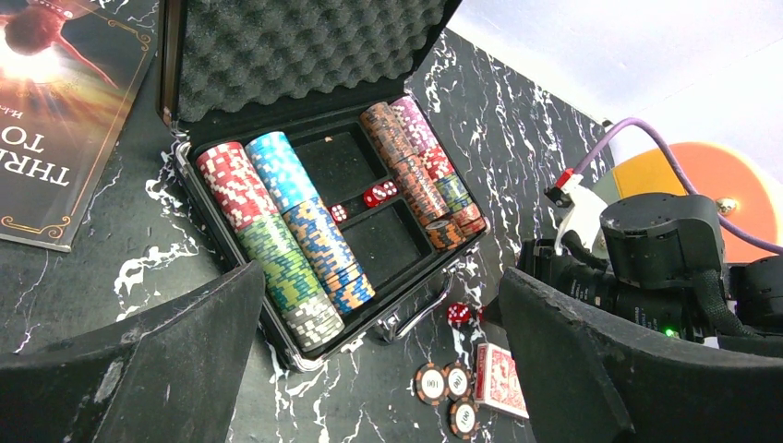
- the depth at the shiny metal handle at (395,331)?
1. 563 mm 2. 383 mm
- 2
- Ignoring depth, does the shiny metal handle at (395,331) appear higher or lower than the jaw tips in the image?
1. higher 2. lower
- 2
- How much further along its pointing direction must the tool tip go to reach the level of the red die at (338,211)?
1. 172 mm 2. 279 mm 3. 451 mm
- 1
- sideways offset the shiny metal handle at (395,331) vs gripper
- 13 mm to the right
